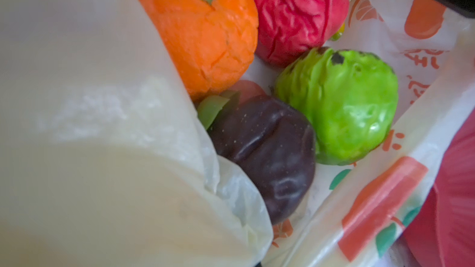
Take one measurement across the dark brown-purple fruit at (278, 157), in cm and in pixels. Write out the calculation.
True span ≈ 5.1 cm
Opposite edges: (232, 98), (305, 192)
Apparent span = √((305 − 232)² + (192 − 98)²) = 119 px
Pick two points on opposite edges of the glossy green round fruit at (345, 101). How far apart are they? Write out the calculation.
True span ≈ 5.9 cm
Opposite edges: (312, 48), (375, 148)
Apparent span = √((375 − 312)² + (148 − 48)²) = 118 px
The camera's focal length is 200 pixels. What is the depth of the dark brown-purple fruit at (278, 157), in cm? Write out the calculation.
Distance from the camera = focal length × true span ÷ apparent span = 200 × 5.1 ÷ 119 = 8.6 cm
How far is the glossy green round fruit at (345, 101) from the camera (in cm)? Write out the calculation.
Distance from the camera = focal length × true span ÷ apparent span = 200 × 5.9 ÷ 118 = 10.0 cm
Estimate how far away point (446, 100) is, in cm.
11.4
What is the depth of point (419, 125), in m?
0.11
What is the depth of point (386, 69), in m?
0.11
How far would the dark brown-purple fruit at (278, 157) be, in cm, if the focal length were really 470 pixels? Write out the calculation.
Distance from the camera = focal length × true span ÷ apparent span = 470 × 5.1 ÷ 119 = 20.1 cm
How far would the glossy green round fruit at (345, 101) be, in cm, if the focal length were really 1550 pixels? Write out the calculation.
Distance from the camera = focal length × true span ÷ apparent span = 1550 × 5.9 ÷ 118 = 77.5 cm
